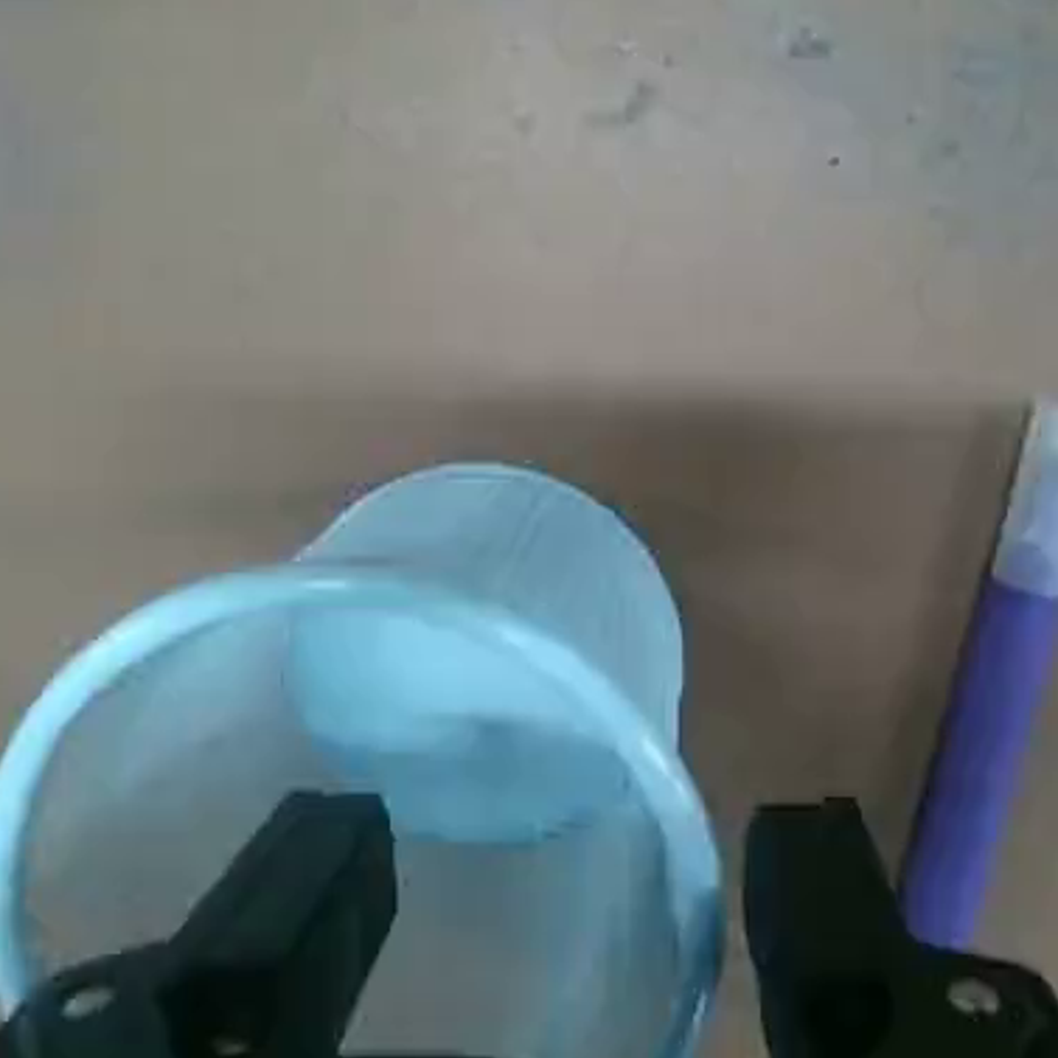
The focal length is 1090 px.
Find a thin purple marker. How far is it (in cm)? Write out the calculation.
Location: (994, 683)
Opposite edges: (960, 662), (1046, 687)
Apparent span = √((1046 - 960)² + (687 - 662)²) = 90 px
Real span ≈ 1.8 cm
Distance from the camera = focal length · real span / apparent span = 1090 · 1.8 / 90 = 21.8 cm
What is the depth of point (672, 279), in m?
0.209
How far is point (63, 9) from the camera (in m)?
0.202
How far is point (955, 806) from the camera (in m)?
0.221
